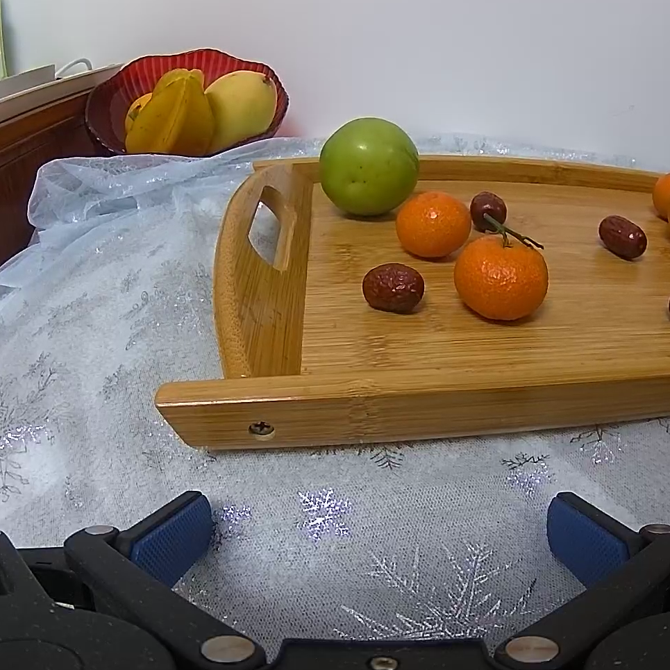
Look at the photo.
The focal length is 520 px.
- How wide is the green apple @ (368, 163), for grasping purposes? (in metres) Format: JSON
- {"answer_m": 0.056}
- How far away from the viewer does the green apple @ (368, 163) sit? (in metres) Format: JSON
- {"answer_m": 0.268}
